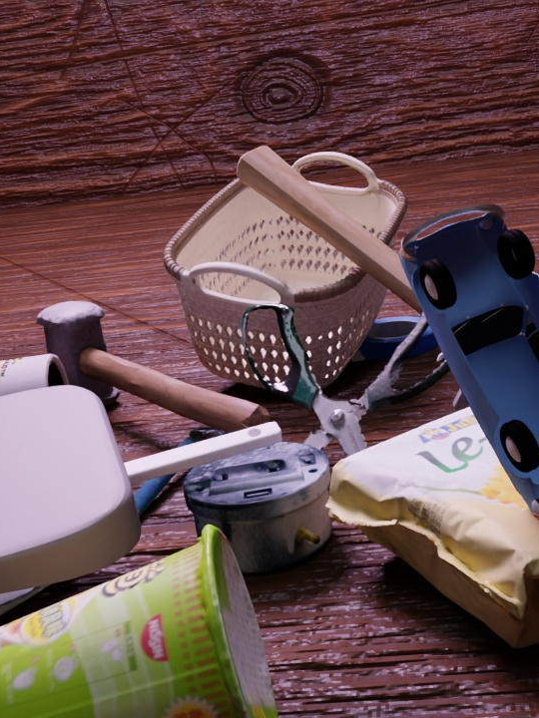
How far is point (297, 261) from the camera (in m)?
0.78
